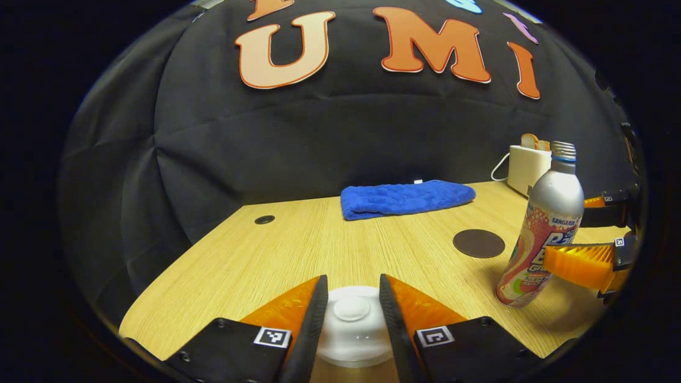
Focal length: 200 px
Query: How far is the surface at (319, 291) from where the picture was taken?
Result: 0.122 meters, roughly.
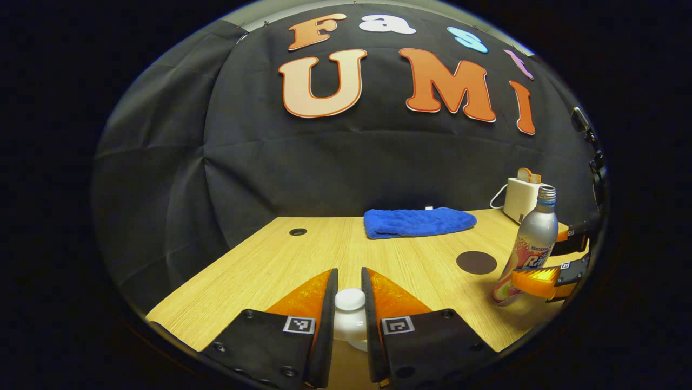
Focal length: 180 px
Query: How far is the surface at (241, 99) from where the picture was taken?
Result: 0.464 meters, roughly.
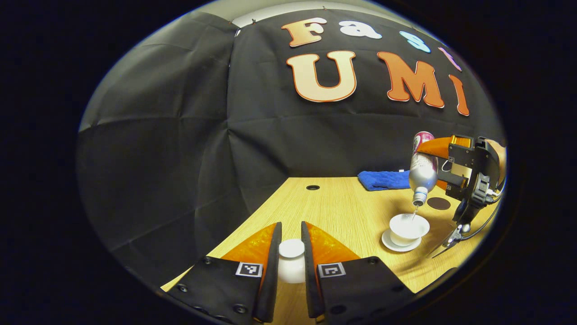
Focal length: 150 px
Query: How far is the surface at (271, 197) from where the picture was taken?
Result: 0.502 meters, roughly.
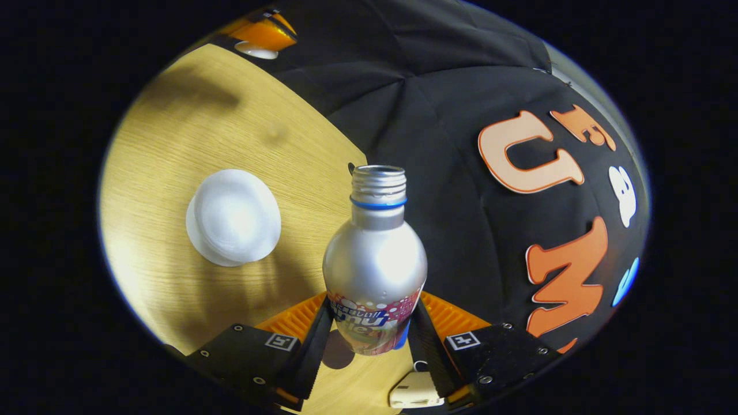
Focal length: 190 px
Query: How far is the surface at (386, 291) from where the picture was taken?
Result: 0.084 meters, roughly.
